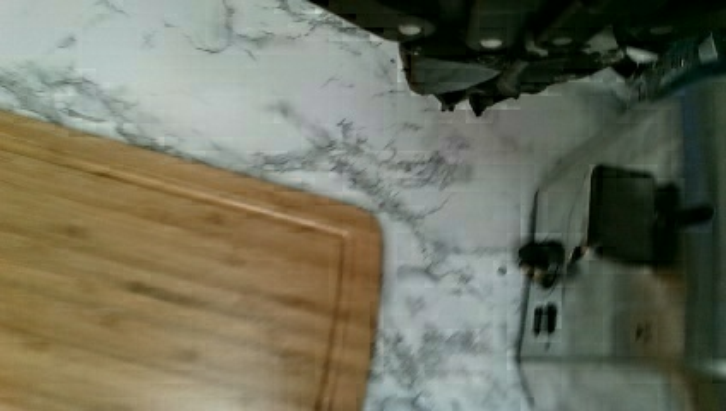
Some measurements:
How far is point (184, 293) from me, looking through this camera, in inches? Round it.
12 inches.
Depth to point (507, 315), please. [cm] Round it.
35 centimeters.
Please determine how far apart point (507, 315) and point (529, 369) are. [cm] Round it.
5 centimeters.
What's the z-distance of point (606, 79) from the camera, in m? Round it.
0.41 meters.
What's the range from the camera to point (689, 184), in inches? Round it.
8 inches.
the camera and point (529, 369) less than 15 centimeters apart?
No.
